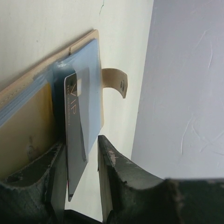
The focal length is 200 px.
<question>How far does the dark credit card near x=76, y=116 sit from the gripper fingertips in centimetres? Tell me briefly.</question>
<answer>Estimated at 1.8 cm.</answer>
